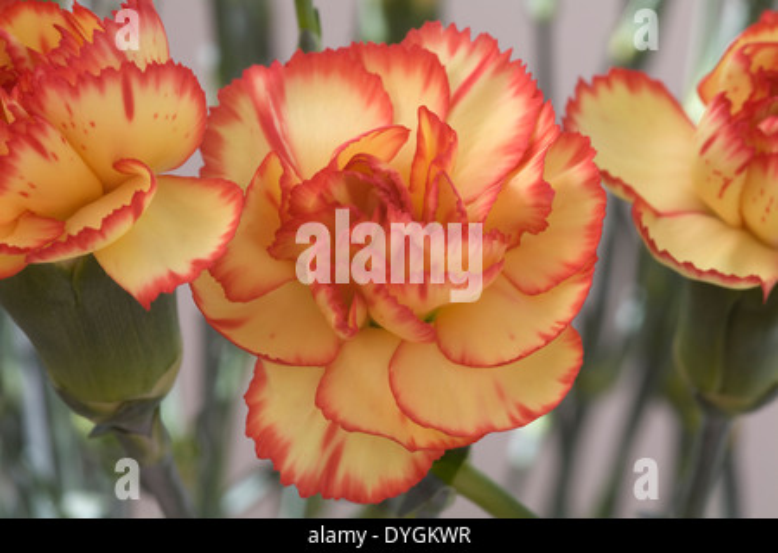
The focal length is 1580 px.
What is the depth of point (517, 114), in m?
0.200
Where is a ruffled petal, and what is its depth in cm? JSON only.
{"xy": [324, 441], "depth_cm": 19.8}
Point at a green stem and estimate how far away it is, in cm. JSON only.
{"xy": [706, 464], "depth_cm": 26.0}
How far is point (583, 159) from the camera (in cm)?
19.9
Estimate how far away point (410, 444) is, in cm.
19.2
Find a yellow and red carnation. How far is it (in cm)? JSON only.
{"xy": [410, 327], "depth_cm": 19.3}
